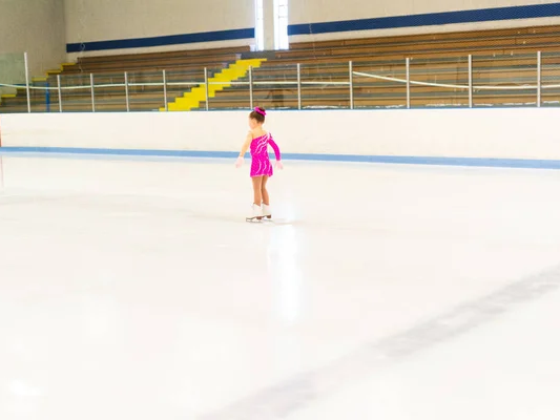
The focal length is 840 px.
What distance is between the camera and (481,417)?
242cm

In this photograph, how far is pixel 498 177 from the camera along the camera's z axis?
9298 mm

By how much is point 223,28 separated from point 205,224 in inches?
568

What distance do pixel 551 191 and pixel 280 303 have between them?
485 cm

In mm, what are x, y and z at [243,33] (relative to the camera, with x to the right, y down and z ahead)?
(-863, -4154, 19812)

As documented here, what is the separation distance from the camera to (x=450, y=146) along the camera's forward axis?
11.1 m

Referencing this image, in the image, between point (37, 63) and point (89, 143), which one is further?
point (37, 63)

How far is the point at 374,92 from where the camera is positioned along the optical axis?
11852 millimetres

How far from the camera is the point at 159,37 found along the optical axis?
69.9 feet

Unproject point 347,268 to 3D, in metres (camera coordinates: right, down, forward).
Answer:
(0.37, 0.32, 4.66)

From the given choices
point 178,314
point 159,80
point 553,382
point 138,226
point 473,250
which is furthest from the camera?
point 159,80

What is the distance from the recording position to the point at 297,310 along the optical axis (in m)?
3.74

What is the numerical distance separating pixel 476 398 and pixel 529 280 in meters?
1.76

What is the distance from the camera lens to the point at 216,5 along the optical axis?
20374mm

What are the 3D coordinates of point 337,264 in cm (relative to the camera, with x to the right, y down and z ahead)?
(33, 31, 480)

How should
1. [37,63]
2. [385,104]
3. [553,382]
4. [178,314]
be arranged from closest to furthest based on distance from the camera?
[553,382]
[178,314]
[385,104]
[37,63]

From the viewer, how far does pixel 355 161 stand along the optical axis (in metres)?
12.2

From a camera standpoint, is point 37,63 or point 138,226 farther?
point 37,63

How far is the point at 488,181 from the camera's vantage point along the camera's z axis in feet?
29.6

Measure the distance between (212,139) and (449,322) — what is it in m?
10.7

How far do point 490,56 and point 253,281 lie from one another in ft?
24.4

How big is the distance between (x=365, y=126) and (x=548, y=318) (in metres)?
8.64
